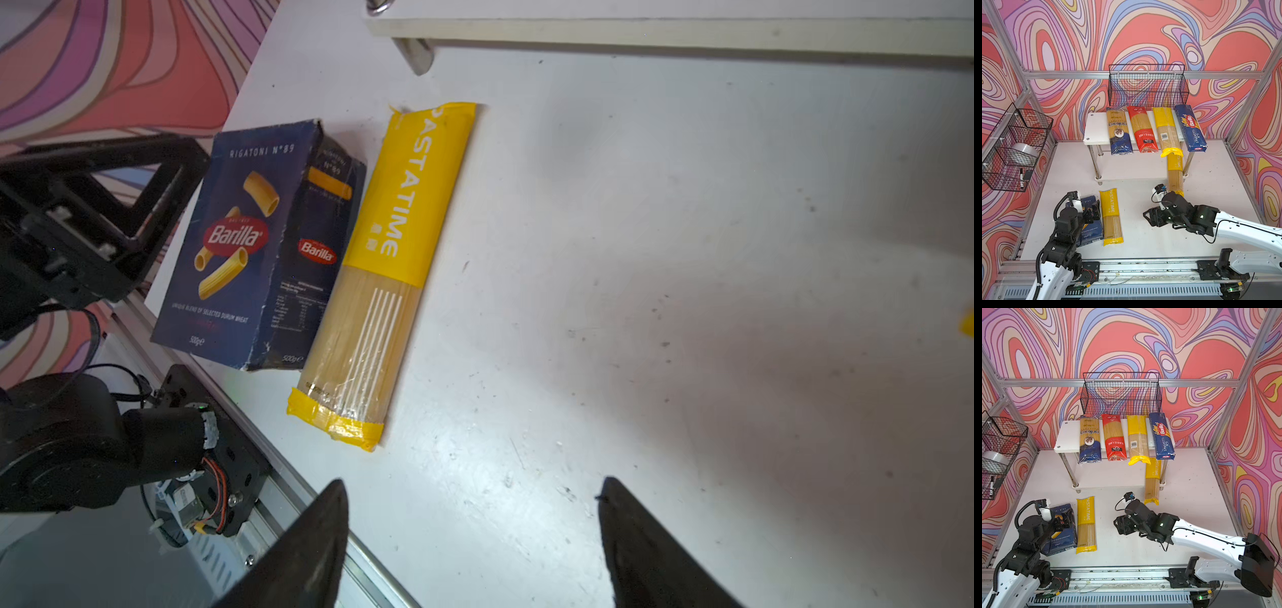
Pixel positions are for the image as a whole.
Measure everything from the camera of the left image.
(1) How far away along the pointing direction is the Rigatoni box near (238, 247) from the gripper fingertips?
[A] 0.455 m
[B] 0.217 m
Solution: B
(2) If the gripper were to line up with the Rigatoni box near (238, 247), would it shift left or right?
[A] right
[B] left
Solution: B
